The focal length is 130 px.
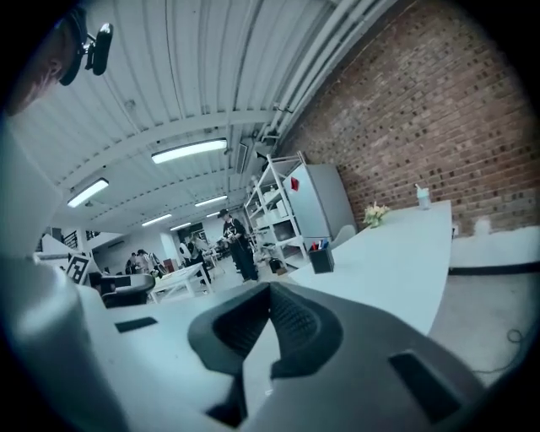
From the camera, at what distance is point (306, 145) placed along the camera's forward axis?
194.6 cm

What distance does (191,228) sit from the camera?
179.80 inches

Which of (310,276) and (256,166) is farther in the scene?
(256,166)

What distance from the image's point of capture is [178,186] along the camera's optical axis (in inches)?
121.30

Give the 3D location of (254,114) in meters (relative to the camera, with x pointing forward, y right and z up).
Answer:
(1.842, -0.273, 1.791)

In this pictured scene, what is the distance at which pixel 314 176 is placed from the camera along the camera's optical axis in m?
1.34

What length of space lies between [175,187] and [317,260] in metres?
3.95

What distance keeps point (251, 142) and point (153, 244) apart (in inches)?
225.05

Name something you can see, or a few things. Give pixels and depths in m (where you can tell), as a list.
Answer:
- holder (320, 257): 0.540 m
- table (396, 253)

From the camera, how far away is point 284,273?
2389 mm

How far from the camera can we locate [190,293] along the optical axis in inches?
47.51

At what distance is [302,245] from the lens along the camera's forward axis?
5.885ft

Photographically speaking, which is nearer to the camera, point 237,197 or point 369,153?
point 369,153

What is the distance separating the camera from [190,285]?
1.23 meters

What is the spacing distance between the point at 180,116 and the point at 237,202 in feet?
12.16

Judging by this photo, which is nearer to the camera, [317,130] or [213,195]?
[317,130]

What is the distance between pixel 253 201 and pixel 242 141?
1854 mm

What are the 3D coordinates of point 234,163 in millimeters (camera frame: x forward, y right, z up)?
(3399, -1003, 1551)
